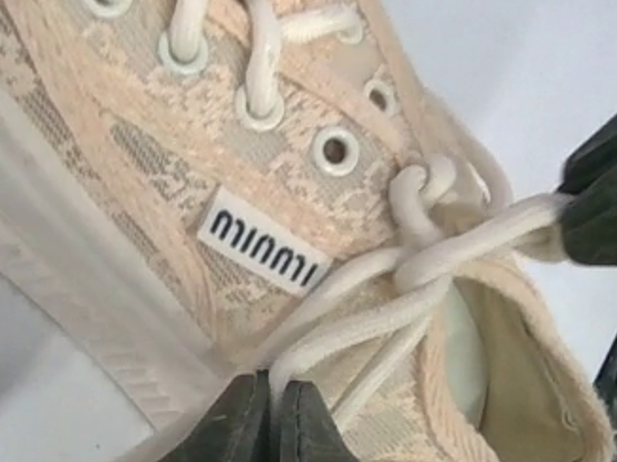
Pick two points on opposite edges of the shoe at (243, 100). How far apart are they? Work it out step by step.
Physical size ~ 9.3 cm
Opposite edges: (4, 274), (378, 3)
Apparent size = sqrt((378 - 4)**2 + (274 - 3)**2) = 462 px
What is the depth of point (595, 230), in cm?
14.0
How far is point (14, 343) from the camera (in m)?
0.18
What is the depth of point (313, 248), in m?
0.14
